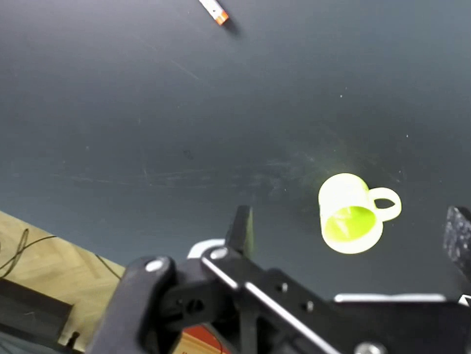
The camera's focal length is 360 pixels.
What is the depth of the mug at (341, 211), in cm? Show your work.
Actual size: about 10.2 cm
Edge pixels: (319, 202), (383, 228)
Size in pixels = sqrt((383 - 319)^2 + (228 - 202)^2) = 69 px
Depth = focal length * actual size / size in pixels = 360 * 10.2 / 69 = 53.2 cm
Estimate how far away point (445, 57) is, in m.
0.499
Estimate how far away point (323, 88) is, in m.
0.524
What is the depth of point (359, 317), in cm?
8.8
